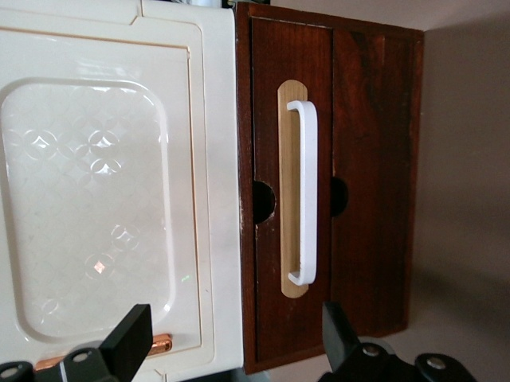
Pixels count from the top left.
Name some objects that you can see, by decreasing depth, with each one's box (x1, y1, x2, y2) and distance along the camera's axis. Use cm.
1. dark wooden drawer cabinet: [236, 3, 423, 372]; 30.0 cm
2. white plastic cabinet: [0, 1, 242, 380]; 24.7 cm

